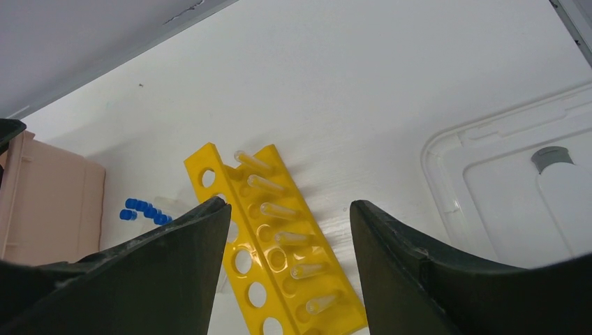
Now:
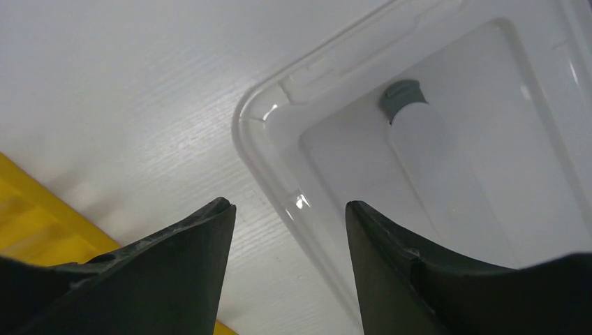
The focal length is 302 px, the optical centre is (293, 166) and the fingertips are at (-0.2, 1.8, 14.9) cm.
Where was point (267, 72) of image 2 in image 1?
[449, 125]
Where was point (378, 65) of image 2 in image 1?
[532, 133]
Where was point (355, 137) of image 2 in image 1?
[508, 178]
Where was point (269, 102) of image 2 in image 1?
[447, 144]
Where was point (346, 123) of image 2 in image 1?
[502, 166]
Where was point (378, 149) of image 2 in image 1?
[527, 190]
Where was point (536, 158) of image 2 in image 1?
out of view
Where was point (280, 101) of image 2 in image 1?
[455, 145]
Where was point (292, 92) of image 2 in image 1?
[465, 141]
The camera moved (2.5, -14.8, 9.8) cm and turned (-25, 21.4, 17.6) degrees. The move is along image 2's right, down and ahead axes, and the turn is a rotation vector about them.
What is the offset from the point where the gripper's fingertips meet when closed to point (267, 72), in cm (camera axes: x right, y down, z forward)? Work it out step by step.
Same point in image 1: (449, 125)
Lens distortion: small
With the camera's turn undone = (449, 125) rotated by (25, -21.4, -17.6) degrees = (299, -48)
Shift in y = -48 - 72 = -120 px
Pixels from centre = -48 - 166 = -214 px
Depth = (focal length * move down - pixels from centre * move ahead) / shift = (302 * (-14.8) - (-214) * 9.8) / (-120) = (-4469.6 - (-2097.2)) / (-120) = -2372.4 / (-120) = 19.8 cm
Right of the camera = (x - centre x) * depth / focal length = (267 - 293) * 19.8 / 302 = -1.7 cm
Down from the camera = (y - centre y) * depth / focal length = (72 - 166) * 19.8 / 302 = -6.2 cm
Offset = (right, down, depth) - fingertips = (-1.7, -6.2, 19.8) - (-0.2, 1.8, 14.9) = (-1.5, -8.0, 4.9) cm
Between the fingers? no
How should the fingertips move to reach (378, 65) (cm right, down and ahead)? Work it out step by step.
Same point in image 1: (532, 133)
Lens distortion: small
With the camera's turn undone = (532, 133) rotated by (25, -21.4, -17.6) degrees = (373, -52)
Shift in y = -52 - 65 = -117 px
Pixels from centre = -52 - 166 = -218 px
Depth = (focal length * move down - pixels from centre * move ahead) / shift = (302 * (-14.8) - (-218) * 9.8) / (-117) = (-4469.6 - (-2136.4)) / (-117) = -2333.2 / (-117) = 19.9 cm
Right of the camera = (x - centre x) * depth / focal length = (378 - 293) * 19.9 / 302 = 5.6 cm
Down from the camera = (y - centre y) * depth / focal length = (65 - 166) * 19.9 / 302 = -6.7 cm
Offset = (right, down, depth) - fingertips = (5.6, -6.7, 19.9) - (-0.2, 1.8, 14.9) = (5.8, -8.5, 5.0) cm
Between the fingers? no
